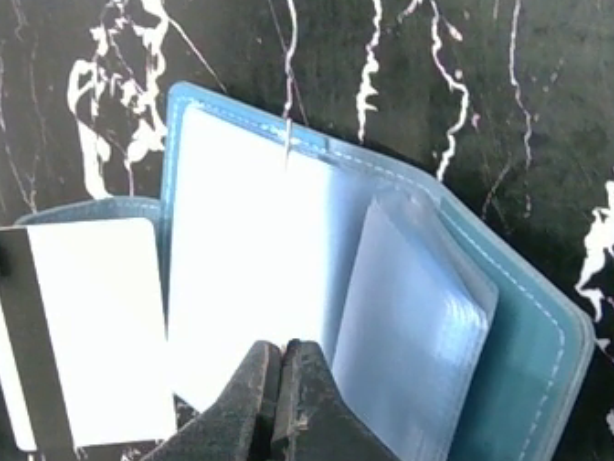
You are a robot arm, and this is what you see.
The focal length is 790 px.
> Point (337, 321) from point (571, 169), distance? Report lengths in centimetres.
6.8
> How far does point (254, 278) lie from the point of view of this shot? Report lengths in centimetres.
21.6
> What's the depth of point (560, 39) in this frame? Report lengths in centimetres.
16.2
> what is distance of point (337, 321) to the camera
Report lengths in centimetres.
19.7
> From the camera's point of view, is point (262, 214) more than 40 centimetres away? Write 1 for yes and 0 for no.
0
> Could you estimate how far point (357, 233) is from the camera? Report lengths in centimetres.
19.1
